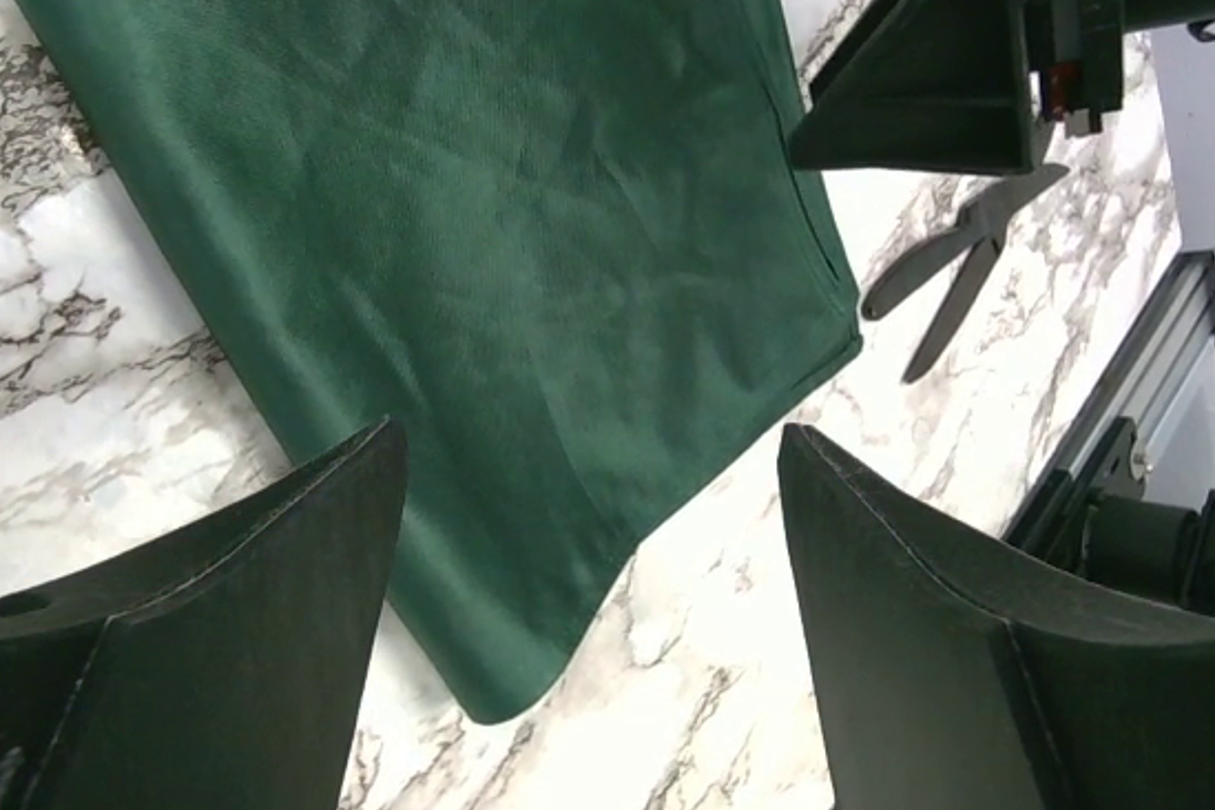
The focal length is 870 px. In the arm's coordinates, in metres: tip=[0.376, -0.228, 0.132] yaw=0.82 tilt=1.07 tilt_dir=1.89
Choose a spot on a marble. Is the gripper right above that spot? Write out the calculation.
Marble: at (82, 419)
Spot straight below the gripper: (334, 407)
Offset right in the image ≈ -0.058 m
Offset up in the image ≈ 0.001 m
Image right, in the arm's axes = (cos(yaw), sin(yaw)) = (cos(0.82), sin(0.82)) = (0.682, 0.731)
Image up, in the arm's axes = (-sin(yaw), cos(yaw)) = (-0.731, 0.682)
Move = offset right * image right + offset up * image up = -0.058 * (0.682, 0.731) + 0.001 * (-0.731, 0.682) = (-0.040, -0.042) m
New position = tip + move = (0.376, -0.228) + (-0.040, -0.042) = (0.336, -0.270) m
Distance to move = sqrt((-0.040)^2 + (-0.042)^2) = 0.058 m
Lined up (within 0.02 m)? 0.058 >= 0.02, so no
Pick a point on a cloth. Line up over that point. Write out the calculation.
Cloth: at (428, 69)
Spot straight below the gripper: (334, 407)
Offset right in the image ≈ 0.026 m
Offset up in the image ≈ 0.095 m
Image right, in the arm's axes = (cos(yaw), sin(yaw)) = (cos(0.82), sin(0.82)) = (0.682, 0.731)
Image up, in the arm's axes = (-sin(yaw), cos(yaw)) = (-0.731, 0.682)
Move = offset right * image right + offset up * image up = 0.026 * (0.682, 0.731) + 0.095 * (-0.731, 0.682) = (-0.052, 0.084) m
New position = tip + move = (0.376, -0.228) + (-0.052, 0.084) = (0.324, -0.144) m
Distance to move = sqrt((-0.052)^2 + 0.084^2) = 0.099 m
Already lined up (within 0.02 m)? 0.099 >= 0.02, so no
